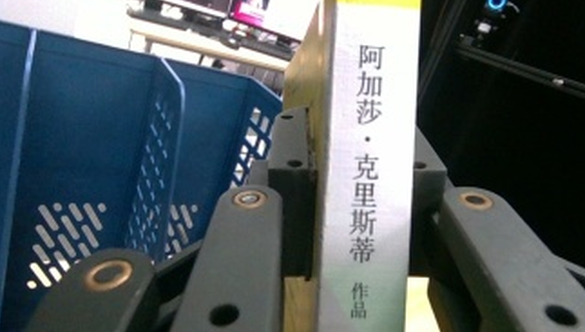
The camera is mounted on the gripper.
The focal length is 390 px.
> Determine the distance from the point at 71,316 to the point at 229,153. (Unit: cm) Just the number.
32.9
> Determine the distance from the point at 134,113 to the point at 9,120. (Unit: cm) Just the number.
8.2
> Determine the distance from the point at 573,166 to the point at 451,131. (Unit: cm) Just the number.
46.6
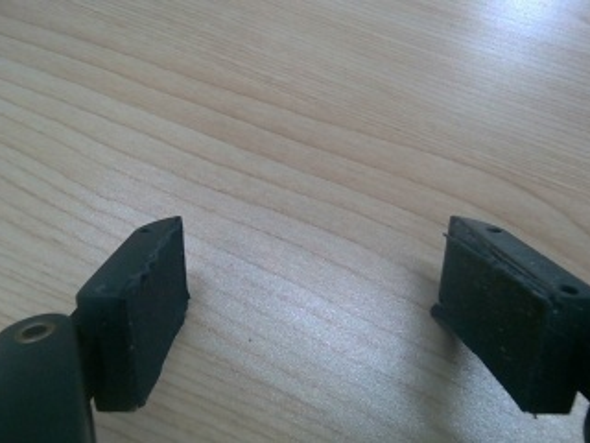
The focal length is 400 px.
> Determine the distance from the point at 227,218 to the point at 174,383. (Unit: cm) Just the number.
4.7
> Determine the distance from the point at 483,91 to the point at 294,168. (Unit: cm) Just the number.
7.8
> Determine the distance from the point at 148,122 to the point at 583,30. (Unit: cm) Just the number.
17.5
